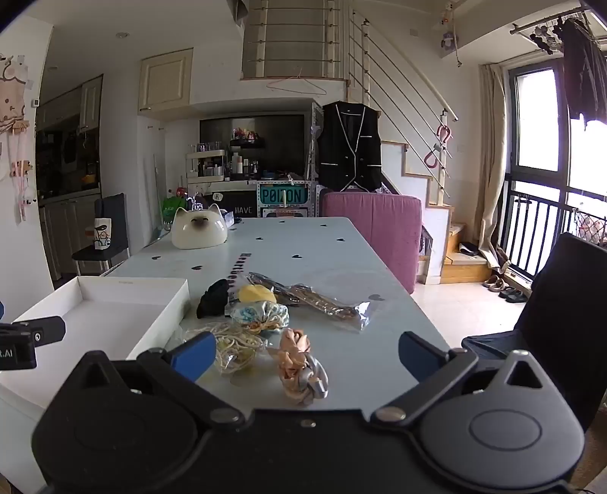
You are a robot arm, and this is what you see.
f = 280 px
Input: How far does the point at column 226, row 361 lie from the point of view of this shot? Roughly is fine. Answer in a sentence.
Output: Seen from the camera, the point at column 226, row 361 lies at a depth of 0.3 m.
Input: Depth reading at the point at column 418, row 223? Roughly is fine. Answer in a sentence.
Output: From where the picture was taken, the point at column 418, row 223 is about 2.0 m away.
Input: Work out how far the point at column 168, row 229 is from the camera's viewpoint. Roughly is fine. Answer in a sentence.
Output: The point at column 168, row 229 has a depth from the camera of 2.3 m.
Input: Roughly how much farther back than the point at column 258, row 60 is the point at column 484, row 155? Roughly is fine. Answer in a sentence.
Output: The difference in camera distance, the point at column 484, row 155 minus the point at column 258, row 60, is 0.7 m.
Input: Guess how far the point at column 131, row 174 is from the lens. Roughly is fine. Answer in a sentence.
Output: Relative to the camera, the point at column 131, row 174 sits at a depth of 1.9 m.
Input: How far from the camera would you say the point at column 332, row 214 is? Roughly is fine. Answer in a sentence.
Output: The point at column 332, row 214 lies at roughly 2.0 m from the camera.
